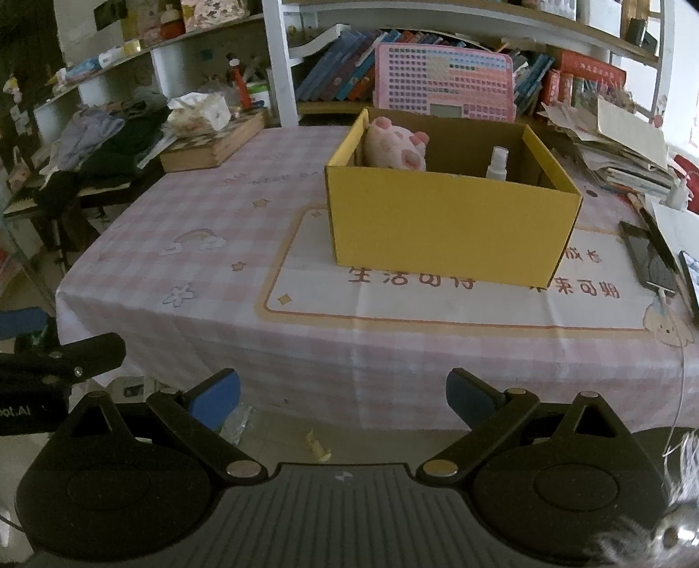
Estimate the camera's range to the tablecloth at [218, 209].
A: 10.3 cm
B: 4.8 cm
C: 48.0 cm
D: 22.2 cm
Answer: C: 48.0 cm
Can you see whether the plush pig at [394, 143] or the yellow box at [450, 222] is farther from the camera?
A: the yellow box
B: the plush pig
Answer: B: the plush pig
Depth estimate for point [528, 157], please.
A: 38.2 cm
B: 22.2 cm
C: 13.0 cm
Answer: A: 38.2 cm
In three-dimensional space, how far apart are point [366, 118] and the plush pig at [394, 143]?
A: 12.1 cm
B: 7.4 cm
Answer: B: 7.4 cm
